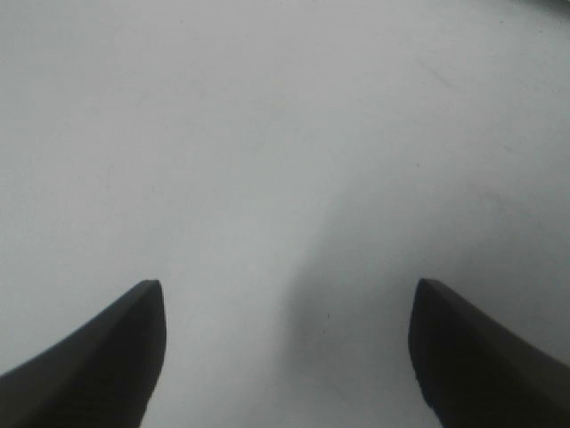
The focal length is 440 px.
1. Measure the straight-line distance from the spot at pixel column 10, row 184 to the spot at pixel column 528, row 223. In m, please.
0.257
2. From the camera's point of view, which is nearer: the spot at pixel column 359, row 349 or the spot at pixel column 10, row 184?
spot at pixel column 359, row 349
3. How far is the spot at pixel column 362, row 24 from me, looking through this camera? In m, please.
0.225
4. What's the camera depth reading for the spot at pixel column 528, row 223? In m, please.
0.194
5. depth of the spot at pixel column 372, row 286
In m, please.
0.199
6. Determine whether the spot at pixel column 264, row 330 is positioned at a distance of less than 0.38 m from the camera. True or false?
true
7. distance from camera to the spot at pixel column 549, row 98? In m, please.
0.203
